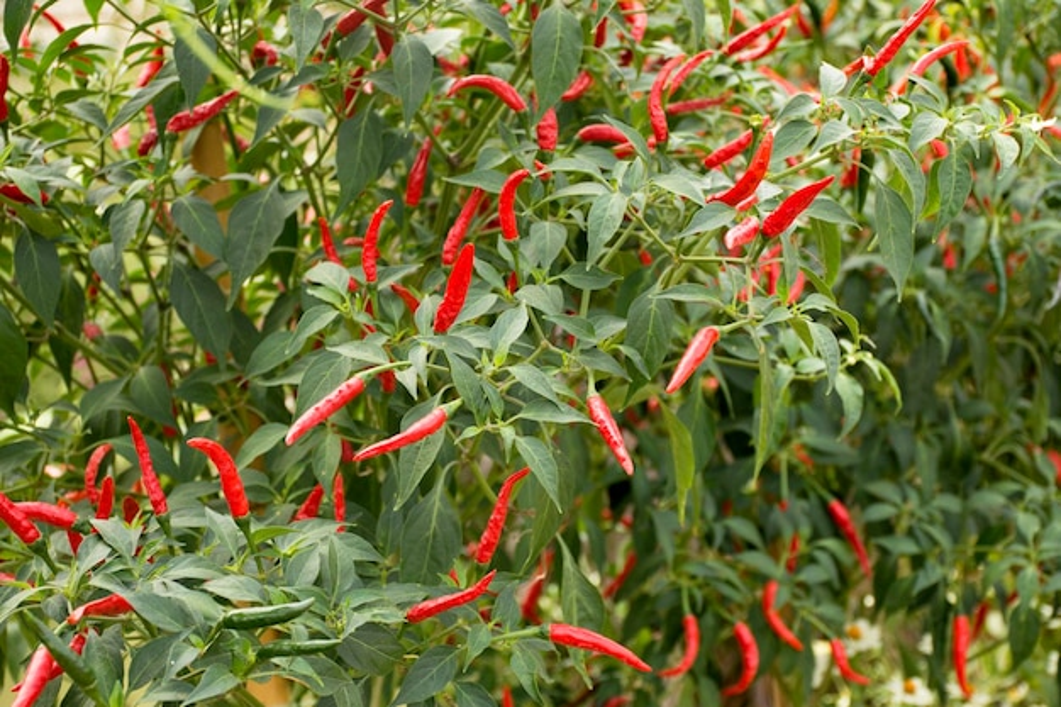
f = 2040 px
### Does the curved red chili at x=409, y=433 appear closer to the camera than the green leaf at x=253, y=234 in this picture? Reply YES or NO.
YES

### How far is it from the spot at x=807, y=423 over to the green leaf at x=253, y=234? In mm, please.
around 441 millimeters

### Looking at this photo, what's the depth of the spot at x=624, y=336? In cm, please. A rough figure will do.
around 97 centimeters

